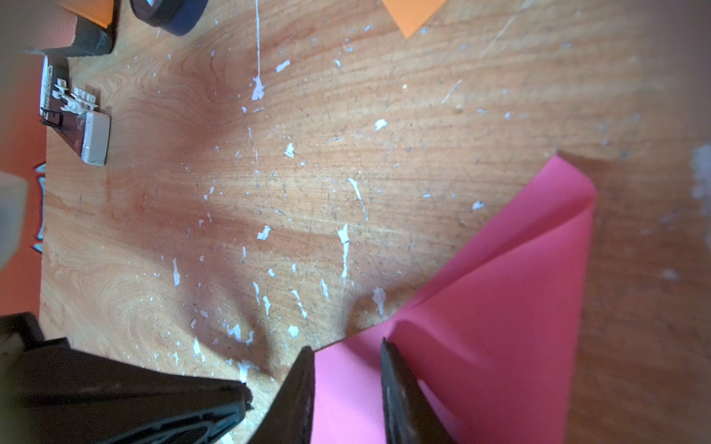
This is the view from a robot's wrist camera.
How long would a straight line from the spot at <111, 131> to the spot at <239, 19> be in millimetres? Digits only.
226
Depth estimate for the spot at <55, 215>, please. [millimetres] Digits only.
389
Give me the depth of the spot at <111, 131>. [millimetres] Digits only.
270
Along the viewing direction, how far away is the spot at <514, 112> in millimetres? Digits only.
78
